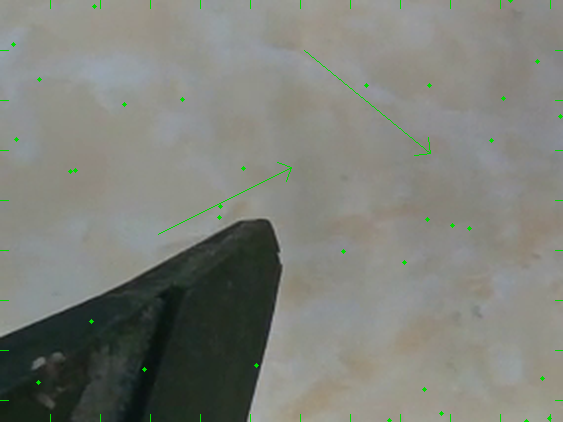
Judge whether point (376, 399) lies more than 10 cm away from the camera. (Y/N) Y
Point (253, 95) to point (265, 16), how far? 2.5 cm
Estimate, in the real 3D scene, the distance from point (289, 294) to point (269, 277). 11.4 cm
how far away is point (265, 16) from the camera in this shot 27.1 cm
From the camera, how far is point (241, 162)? 26.8 cm
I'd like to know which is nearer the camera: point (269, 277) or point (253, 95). Point (269, 277)
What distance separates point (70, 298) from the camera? 26.0 cm
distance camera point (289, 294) 26.8 cm
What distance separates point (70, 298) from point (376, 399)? 9.2 cm
